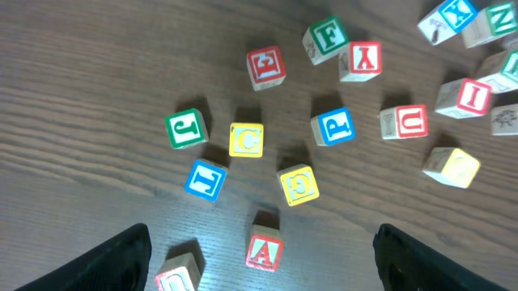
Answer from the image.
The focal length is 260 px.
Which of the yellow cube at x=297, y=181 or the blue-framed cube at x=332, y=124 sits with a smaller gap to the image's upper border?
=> The blue-framed cube.
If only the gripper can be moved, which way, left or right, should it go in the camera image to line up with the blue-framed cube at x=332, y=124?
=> Right.
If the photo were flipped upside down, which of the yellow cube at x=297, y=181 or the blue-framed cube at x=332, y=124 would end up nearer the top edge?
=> The yellow cube.
